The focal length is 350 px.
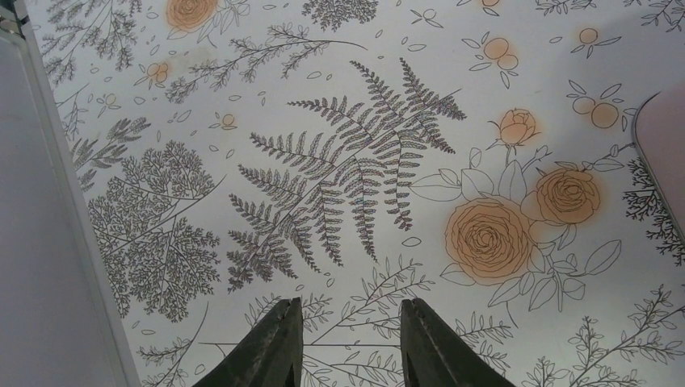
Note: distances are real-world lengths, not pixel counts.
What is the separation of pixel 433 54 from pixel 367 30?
4.1 cm

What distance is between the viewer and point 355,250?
0.180 metres

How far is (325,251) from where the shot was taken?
0.183m

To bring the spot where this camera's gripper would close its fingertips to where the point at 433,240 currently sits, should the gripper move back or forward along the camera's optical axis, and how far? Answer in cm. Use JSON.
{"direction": "forward", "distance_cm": 7.6}

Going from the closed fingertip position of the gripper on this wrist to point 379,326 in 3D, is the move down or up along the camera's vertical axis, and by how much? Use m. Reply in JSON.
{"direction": "down", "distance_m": 0.031}

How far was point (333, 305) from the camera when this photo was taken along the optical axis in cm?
17.7

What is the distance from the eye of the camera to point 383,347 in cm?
16.8

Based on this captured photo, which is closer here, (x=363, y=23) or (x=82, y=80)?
(x=363, y=23)

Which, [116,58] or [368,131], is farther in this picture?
[116,58]

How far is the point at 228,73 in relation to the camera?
217 millimetres

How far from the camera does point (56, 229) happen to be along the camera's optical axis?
241 mm

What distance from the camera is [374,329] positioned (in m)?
0.170

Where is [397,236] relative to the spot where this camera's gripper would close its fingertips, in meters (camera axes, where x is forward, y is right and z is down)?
(0.081, 0.025, -0.012)

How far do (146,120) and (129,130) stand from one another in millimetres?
14

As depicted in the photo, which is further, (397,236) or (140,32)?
(140,32)

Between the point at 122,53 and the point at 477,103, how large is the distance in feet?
0.778

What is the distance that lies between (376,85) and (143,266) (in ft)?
0.564

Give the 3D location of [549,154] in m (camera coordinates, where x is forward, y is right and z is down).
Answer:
(0.166, 0.099, -0.018)

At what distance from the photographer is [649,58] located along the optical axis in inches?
6.45

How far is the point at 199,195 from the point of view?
0.677 feet

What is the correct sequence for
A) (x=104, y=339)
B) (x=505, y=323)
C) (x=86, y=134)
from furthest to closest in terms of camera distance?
(x=86, y=134) → (x=104, y=339) → (x=505, y=323)

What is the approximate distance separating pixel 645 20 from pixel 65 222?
364 mm

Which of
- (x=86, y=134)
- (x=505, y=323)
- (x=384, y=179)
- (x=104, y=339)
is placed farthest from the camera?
(x=86, y=134)

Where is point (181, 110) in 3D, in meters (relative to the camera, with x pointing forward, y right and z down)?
(0.221, -0.103, -0.052)

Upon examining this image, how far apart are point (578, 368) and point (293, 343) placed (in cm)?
13.5

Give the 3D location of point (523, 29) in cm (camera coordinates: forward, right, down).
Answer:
(18.0, 9.4, -8.5)

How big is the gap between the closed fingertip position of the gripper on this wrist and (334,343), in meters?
0.089
